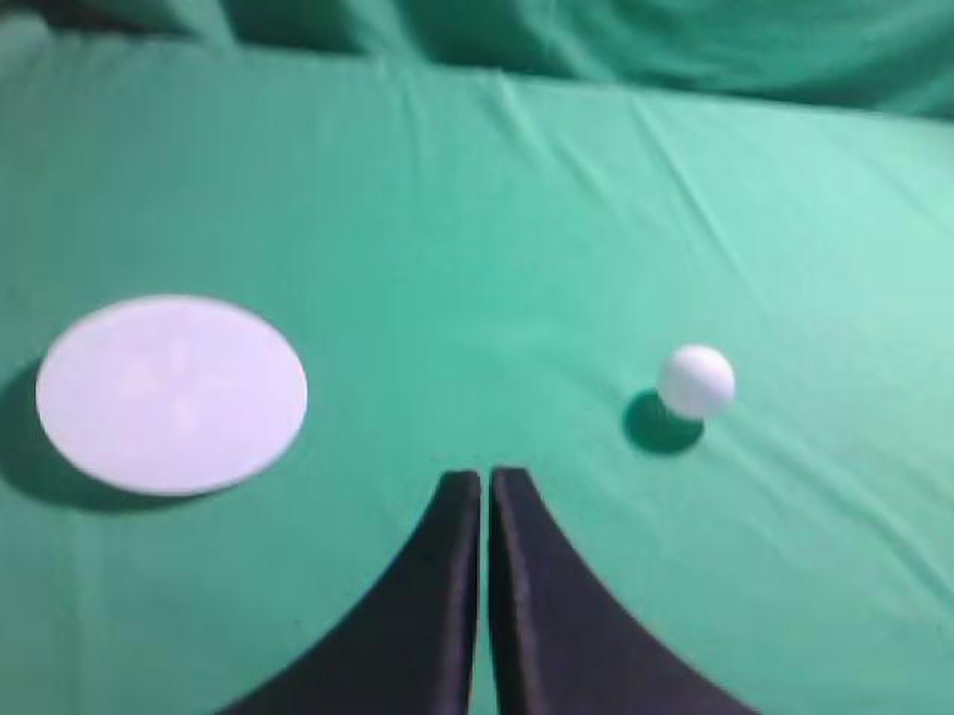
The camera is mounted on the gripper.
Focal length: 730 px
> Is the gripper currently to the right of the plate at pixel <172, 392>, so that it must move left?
Yes
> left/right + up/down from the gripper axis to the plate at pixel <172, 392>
Left 14.8 cm, down 7.9 cm
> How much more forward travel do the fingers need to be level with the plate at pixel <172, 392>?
21.5 cm
